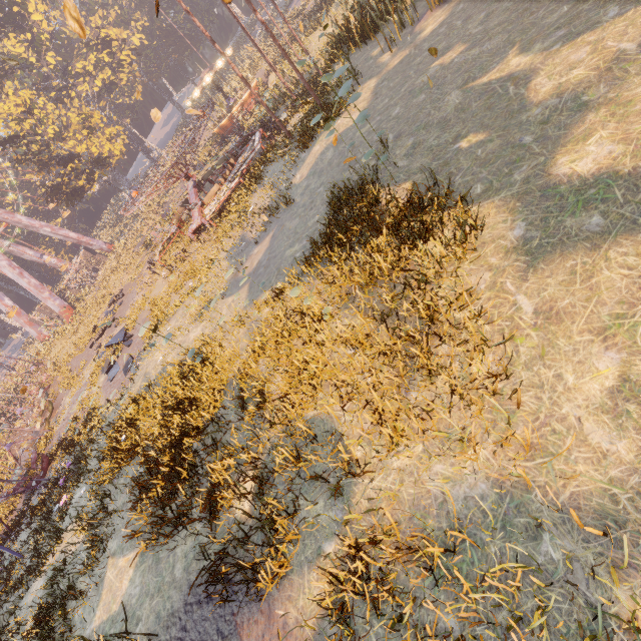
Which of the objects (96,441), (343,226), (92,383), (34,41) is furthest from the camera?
(34,41)

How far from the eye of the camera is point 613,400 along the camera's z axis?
321 centimetres

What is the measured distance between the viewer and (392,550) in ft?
12.0

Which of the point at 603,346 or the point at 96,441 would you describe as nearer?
the point at 603,346

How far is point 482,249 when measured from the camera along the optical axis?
5117 mm

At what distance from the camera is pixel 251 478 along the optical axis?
5.87 meters

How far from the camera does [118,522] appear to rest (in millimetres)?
8078

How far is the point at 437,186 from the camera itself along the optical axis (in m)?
6.64

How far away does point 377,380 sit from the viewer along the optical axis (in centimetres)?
481

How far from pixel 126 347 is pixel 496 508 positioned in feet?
71.3

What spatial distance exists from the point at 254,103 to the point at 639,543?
43.8 meters

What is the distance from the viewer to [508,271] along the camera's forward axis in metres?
4.63

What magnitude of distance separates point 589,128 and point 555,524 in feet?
18.4

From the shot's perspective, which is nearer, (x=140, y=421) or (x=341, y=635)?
(x=341, y=635)

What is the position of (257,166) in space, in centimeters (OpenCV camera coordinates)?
(-345, -847, 1766)

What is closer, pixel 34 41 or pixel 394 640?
pixel 394 640

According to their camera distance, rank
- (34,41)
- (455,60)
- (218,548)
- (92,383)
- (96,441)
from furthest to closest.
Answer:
(34,41) > (92,383) > (96,441) > (455,60) > (218,548)

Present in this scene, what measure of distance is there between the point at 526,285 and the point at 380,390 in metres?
2.54

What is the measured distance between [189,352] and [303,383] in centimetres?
356

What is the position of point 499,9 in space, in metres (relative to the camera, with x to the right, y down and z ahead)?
(4.90, -8.53, 8.79)

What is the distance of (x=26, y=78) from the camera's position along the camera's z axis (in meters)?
51.1

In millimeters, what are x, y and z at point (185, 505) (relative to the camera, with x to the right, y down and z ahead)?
(-2763, 3790, 6574)

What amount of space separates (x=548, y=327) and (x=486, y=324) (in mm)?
693
